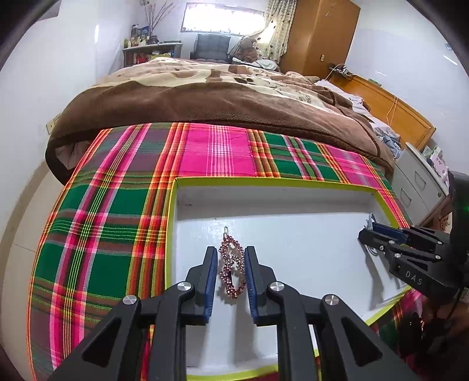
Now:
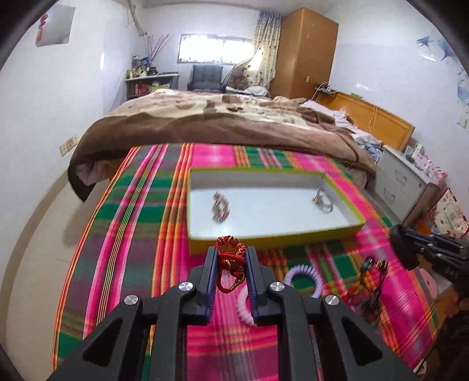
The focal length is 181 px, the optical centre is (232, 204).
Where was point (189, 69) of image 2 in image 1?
[193, 38]
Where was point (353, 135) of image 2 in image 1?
[372, 124]
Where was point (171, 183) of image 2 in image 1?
[144, 201]
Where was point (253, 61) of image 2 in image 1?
[264, 34]
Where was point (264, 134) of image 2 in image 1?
[280, 112]
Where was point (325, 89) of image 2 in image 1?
[341, 71]
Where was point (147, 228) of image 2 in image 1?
[103, 305]
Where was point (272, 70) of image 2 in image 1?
[284, 45]
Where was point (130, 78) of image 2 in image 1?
[128, 47]
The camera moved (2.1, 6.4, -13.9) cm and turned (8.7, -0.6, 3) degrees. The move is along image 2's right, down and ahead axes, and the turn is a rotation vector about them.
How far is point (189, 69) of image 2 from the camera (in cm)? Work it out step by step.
Match in image 1: (193, 38)
Lens distortion: too large to triangulate
Depth ≈ 218.2 cm
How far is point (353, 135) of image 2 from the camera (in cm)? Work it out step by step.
Match in image 1: (372, 124)
Lens distortion: too large to triangulate
Depth ≈ 110.8 cm
